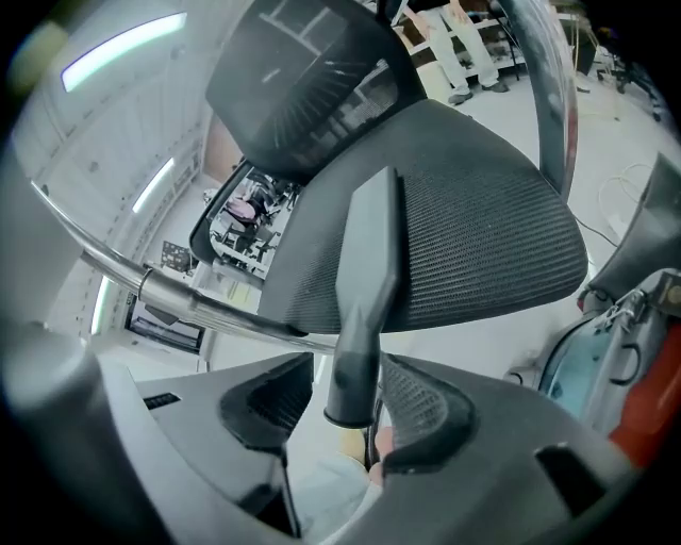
1. Has the spot at (467,181) got more than 0.05 m of space between it and the camera? Yes or no?
Yes
2. What's the depth of the spot at (228,220) in this frame? Roughly is fine.
1.8 m
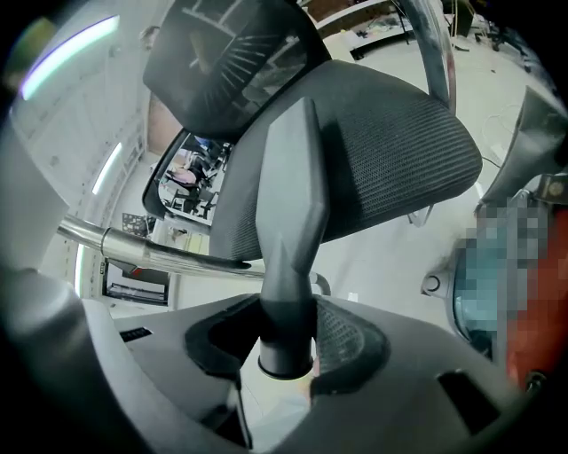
3. Has the spot at (197,161) got more than 1 m of space between it and the camera? Yes or no?
Yes
4. What's the depth of the spot at (219,175) in this frame? Roughly is fine.
3.0 m
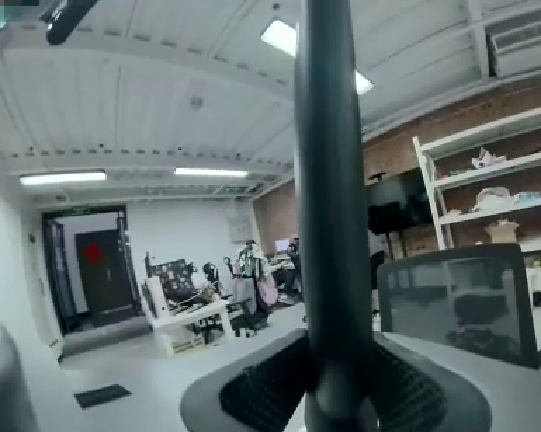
5. Has the spot at (177,254) got more than 3 m of space between it and the camera? Yes or no?
Yes
6. What's the depth of the spot at (366,86) in this frame? Roughly is fine.
1.9 m
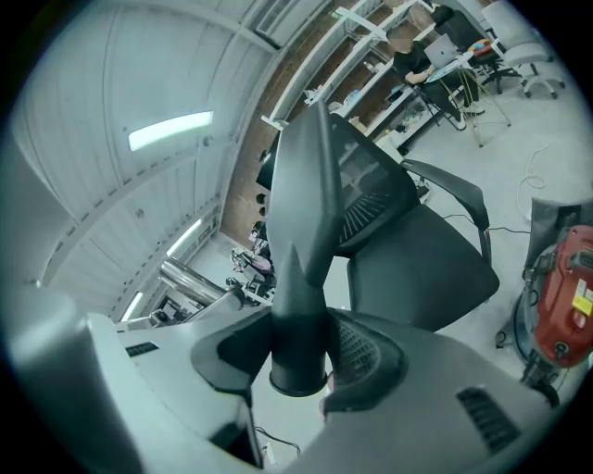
7. Has the spot at (367,294) got more than 0.7 m of space between it and the camera? Yes or no?
No
8. What's the depth of the spot at (231,216) in this frame? Roughly is fine.
4.7 m
